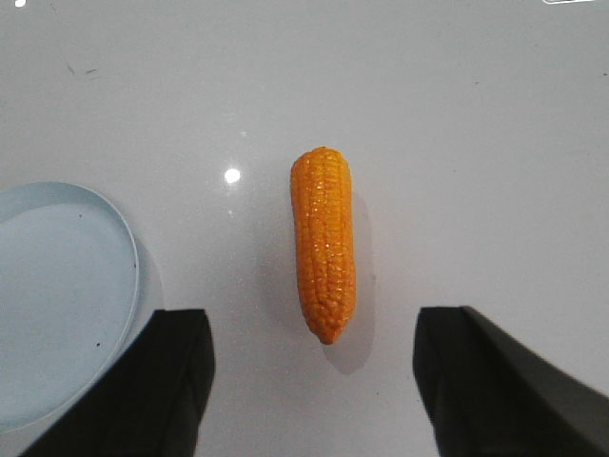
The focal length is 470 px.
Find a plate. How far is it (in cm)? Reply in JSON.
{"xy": [58, 285], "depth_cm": 36.0}
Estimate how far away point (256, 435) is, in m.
0.304
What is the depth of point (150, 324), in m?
0.105
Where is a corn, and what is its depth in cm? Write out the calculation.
Pixel: (324, 243)
Edge pixels: (319, 148), (328, 344)
Span in pixels = sqrt((328 - 319)**2 + (344 - 148)**2) = 196 px
Real span ~ 13.5 cm
Distance = focal length * real span / span in pixels = 470 * 13.5 / 196 = 32.4 cm
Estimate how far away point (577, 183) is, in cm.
34.4
